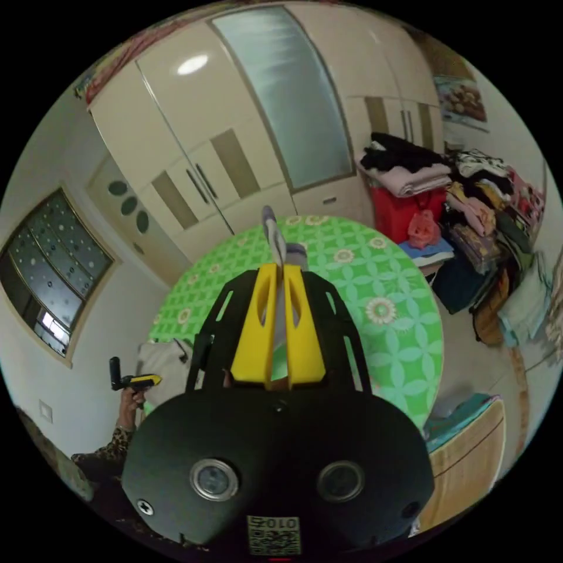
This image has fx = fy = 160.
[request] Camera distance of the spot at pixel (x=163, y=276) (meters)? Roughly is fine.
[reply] I'd estimate 1.96 metres.
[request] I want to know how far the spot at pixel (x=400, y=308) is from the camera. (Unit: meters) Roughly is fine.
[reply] It's 0.32 metres away.
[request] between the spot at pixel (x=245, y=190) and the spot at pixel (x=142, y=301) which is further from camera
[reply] Farther: the spot at pixel (x=142, y=301)
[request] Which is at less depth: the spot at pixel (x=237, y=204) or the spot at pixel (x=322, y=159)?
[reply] The spot at pixel (x=322, y=159), I think.
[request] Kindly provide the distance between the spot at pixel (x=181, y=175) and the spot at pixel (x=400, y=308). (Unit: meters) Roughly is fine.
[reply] roughly 1.15 metres
